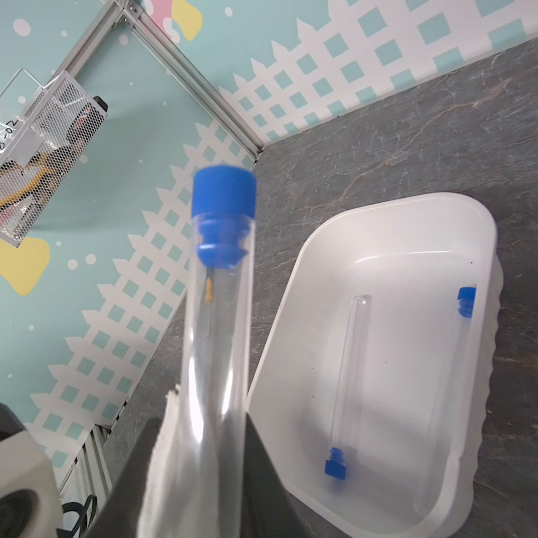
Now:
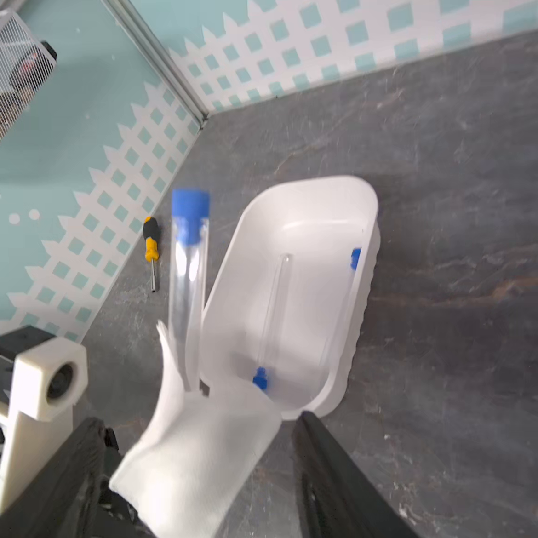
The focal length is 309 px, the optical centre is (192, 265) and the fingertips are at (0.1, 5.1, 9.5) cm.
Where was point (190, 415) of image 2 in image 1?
out of view
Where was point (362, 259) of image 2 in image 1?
[479, 303]
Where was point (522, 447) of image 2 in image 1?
out of view
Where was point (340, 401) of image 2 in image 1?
[466, 519]
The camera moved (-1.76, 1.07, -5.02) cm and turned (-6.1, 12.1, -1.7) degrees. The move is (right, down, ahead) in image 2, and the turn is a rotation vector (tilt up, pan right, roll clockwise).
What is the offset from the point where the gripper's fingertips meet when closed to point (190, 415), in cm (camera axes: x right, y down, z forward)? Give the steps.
In image 1: out of view, so can't triangulate
Estimated depth: about 12.7 cm
Right of the camera: about -0.1 cm
Down from the camera: about 5.8 cm
From the fingertips = (right, down, depth) - fingertips = (-0.1, 5.8, 12.7) - (0.1, 5.1, 9.5) = (-0.2, 0.7, 3.2) cm
Between the fingers? no
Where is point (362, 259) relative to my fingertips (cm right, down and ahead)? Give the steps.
In image 1: (479, 303)
Lens distortion: small, but non-square pixels can throw off triangulation
Estimated depth: about 28.4 cm
Right of the camera = (x - centre x) * depth / focal length = (362 - 192) * 28.4 / 309 = 15.6 cm
Down from the camera = (y - centre y) * depth / focal length = (259 - 265) * 28.4 / 309 = -0.6 cm
From the fingertips = (right, down, depth) - fingertips = (15.6, -0.6, 28.4) - (0.1, 5.1, 9.5) = (15.5, -5.7, 18.9) cm
Between the fingers? no
